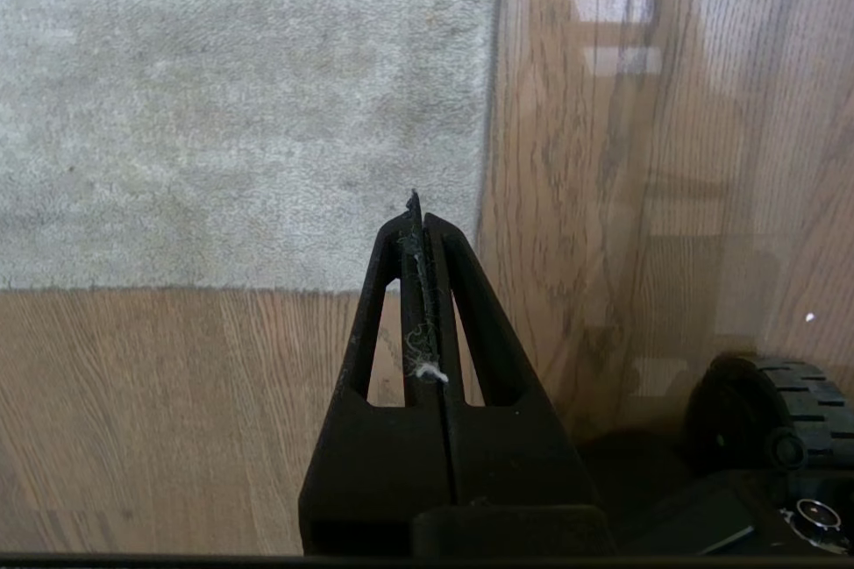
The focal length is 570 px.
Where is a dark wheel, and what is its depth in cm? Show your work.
Pixel: (769, 414)
Opposite edges: (686, 413), (852, 411)
Span in pixels = √((852 − 686)² + (413 − 411)²) = 166 px
Real span ≈ 13.3 cm
Distance from the camera = focal length × real span ÷ span in pixels = 570 × 13.3 ÷ 166 = 45.7 cm
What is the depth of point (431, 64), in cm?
41.8
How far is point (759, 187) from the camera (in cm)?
46.6
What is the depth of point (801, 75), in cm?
43.0
